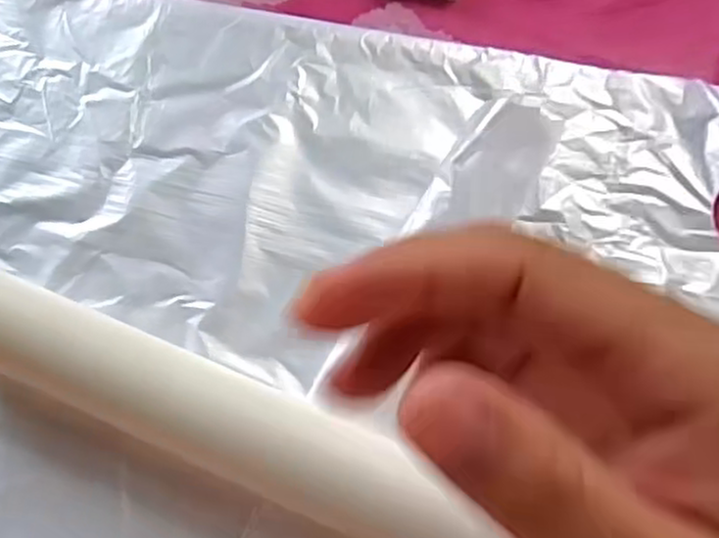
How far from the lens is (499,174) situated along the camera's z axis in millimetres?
347

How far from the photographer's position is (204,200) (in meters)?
0.355

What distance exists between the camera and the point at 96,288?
1.102ft

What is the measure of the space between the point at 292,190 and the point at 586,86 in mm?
167

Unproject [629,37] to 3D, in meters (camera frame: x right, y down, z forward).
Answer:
(0.144, -0.130, 0.430)

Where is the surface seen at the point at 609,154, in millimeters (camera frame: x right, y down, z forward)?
(121, -60, 397)

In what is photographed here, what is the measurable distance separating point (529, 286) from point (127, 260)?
0.241 m

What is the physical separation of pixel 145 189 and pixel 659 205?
0.248 metres

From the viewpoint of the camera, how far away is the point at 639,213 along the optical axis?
0.389 meters

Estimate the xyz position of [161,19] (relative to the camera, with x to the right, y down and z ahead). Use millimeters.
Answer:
(-109, -138, 382)

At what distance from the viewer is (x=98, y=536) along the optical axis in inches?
12.07

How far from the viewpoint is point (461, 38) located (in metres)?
0.414

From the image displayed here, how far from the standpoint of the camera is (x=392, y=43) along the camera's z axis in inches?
15.69

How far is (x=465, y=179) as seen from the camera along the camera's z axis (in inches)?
13.35

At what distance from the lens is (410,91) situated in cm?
39.1
